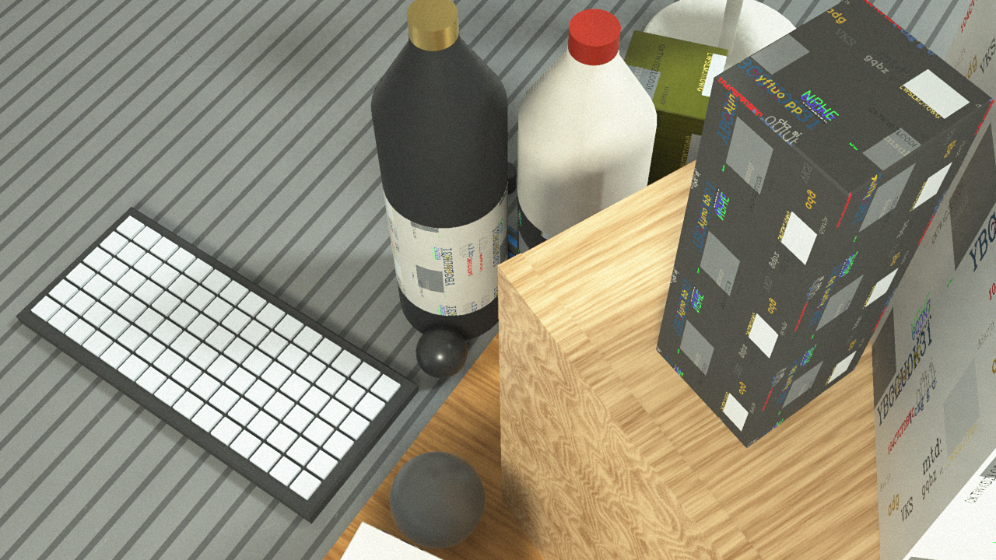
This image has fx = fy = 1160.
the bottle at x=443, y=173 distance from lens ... 738 millimetres
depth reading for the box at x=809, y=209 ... 392 millimetres
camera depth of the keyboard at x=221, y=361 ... 892 millimetres
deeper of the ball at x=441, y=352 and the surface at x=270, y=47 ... The surface at x=270, y=47
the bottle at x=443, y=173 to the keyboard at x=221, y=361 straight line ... 269 millimetres
